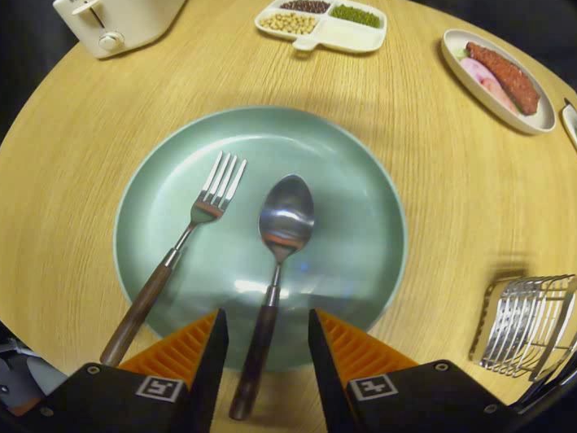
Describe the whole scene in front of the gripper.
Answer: A round, pale green plate sits on a light wooden table with a fork and a spoon lying across it, both with dark brown handles. Behind it are a white appliance, a divided dish holding small beans or grains, and an oval dish with what looks like meat, while a wire rack stands at the right. Two gripper fingers with orange parts reach in from the bottom.
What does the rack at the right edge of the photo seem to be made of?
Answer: Shiny metal wire
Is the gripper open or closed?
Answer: The gripper is open, with a gap between its two fingers.
Say how far the white divided dish at (321, 23) is from the round pale-green plate at (343, 172). In centimetres, please. Number only.
Answer: 23.5
